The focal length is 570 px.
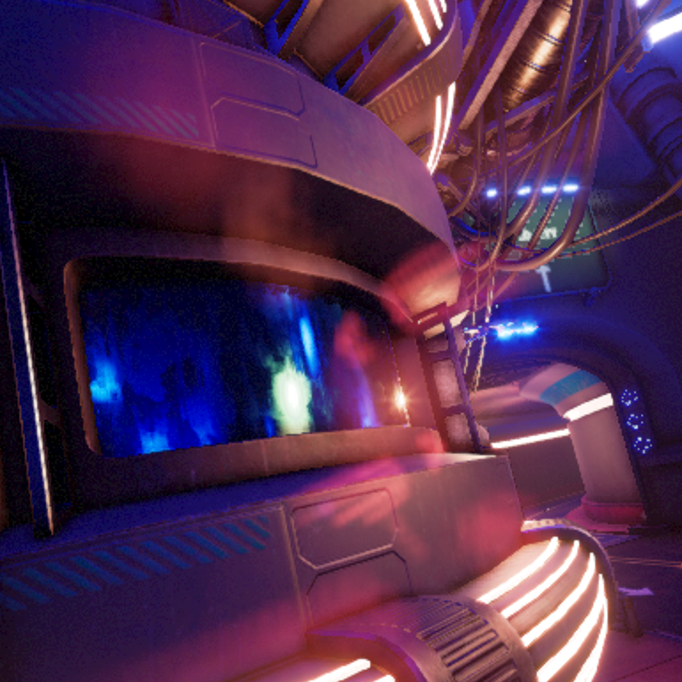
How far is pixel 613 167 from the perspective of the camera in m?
32.5

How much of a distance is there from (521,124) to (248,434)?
8.72 m

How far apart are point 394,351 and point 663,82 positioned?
32424 millimetres

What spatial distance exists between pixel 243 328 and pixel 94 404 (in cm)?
92

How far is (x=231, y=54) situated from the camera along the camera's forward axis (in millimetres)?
3188

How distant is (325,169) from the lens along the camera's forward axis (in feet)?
10.9

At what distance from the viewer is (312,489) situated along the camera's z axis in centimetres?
257

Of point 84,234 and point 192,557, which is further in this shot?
point 84,234

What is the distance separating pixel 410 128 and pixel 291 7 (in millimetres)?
1929

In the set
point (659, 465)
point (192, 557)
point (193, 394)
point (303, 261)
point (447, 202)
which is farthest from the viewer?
point (659, 465)

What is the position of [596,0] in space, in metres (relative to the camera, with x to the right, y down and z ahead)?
(3.37, -4.39, 7.65)

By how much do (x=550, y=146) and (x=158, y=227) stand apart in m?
6.94

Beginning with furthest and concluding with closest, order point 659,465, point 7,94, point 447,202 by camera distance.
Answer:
point 659,465 → point 447,202 → point 7,94

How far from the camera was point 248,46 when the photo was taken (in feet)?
11.3

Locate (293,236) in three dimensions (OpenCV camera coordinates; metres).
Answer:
(-0.27, -0.62, 3.62)

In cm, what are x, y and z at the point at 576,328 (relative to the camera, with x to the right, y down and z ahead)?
(1290, -58, 2997)

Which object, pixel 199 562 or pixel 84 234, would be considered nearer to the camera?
pixel 199 562

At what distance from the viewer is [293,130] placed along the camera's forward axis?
3.24 m

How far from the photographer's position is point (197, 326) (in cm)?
337

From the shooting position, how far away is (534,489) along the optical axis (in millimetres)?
67891

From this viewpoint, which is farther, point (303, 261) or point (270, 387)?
point (303, 261)

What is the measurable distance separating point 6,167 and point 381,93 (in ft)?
10.4

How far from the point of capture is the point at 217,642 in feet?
6.93
